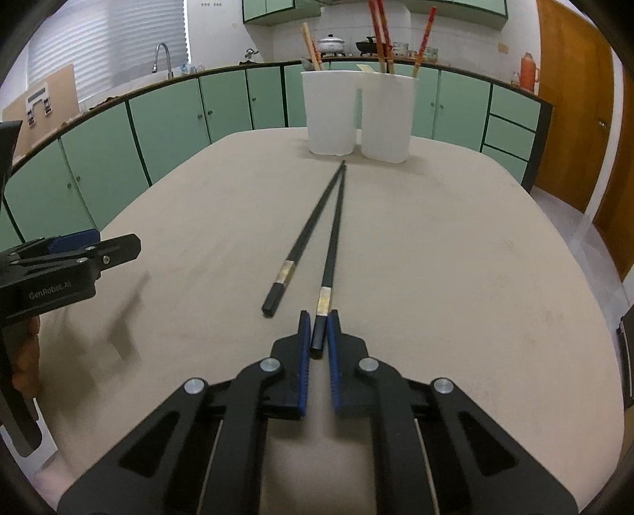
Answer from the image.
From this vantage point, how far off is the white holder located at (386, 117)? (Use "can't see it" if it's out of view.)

26.0 cm

